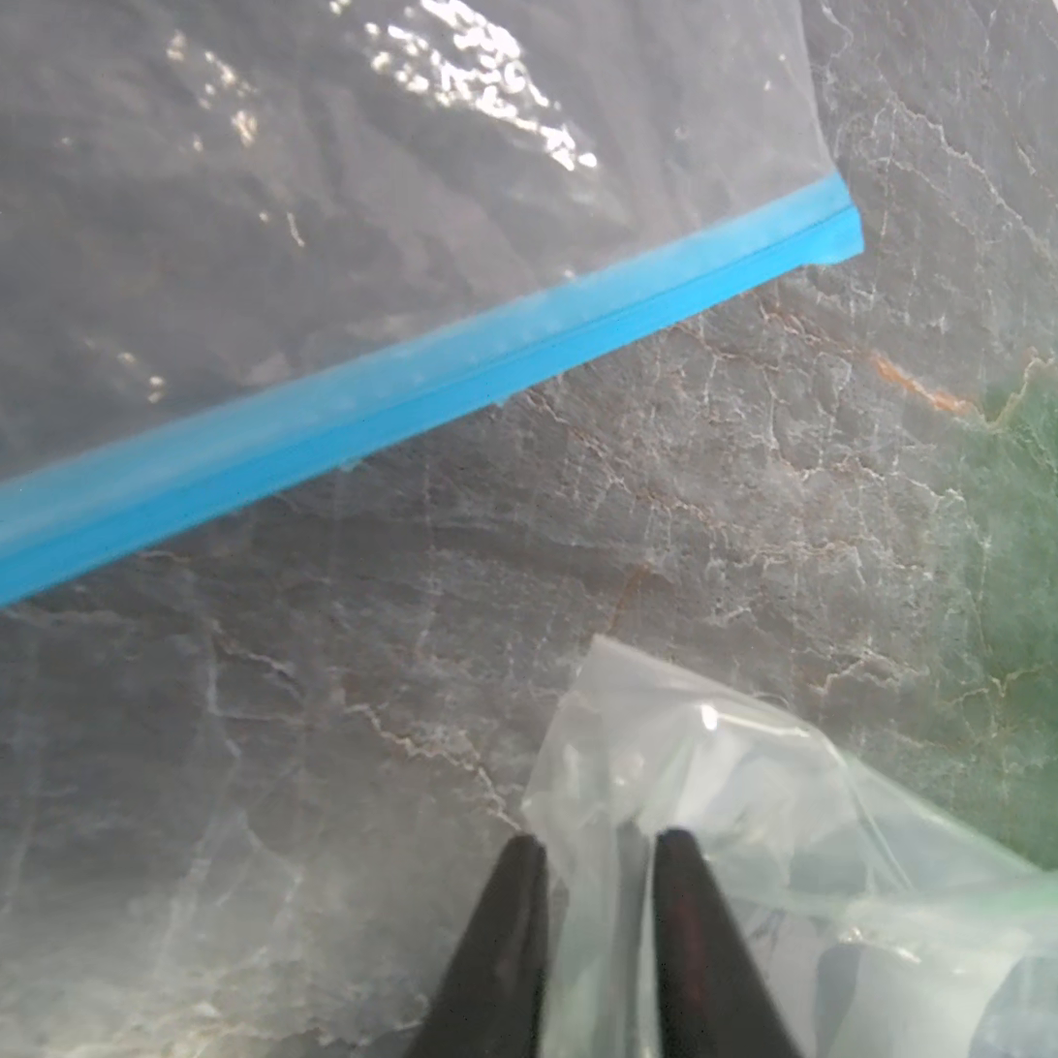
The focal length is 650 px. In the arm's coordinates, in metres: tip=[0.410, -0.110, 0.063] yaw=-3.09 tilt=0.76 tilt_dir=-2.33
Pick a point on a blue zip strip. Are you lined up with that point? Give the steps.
Blue zip strip: pixel (31, 549)
Going straight down, the gripper lands at: (457, 772)
Error right in the image ~ -0.065 m
Error up in the image ~ 0.045 m
Image right, in the arm's axes = (cos(yaw), sin(yaw)) = (cos(-3.09), sin(-3.09)) = (-0.999, -0.052)
Image up, in the arm's axes = (-sin(yaw), cos(yaw)) = (0.052, -0.999)
Move = error right * image right + error up * image up = -0.065 * (-0.999, -0.052) + 0.045 * (0.052, -0.999) = (0.067, -0.042) m
Goal = tip + move = (0.410, -0.110) + (0.067, -0.042) = (0.477, -0.152) m
Distance to move = sqrt(0.067**2 + (-0.042)**2) = 0.079 m
Lined up (within 0.02 m)? 0.079 >= 0.02, so no
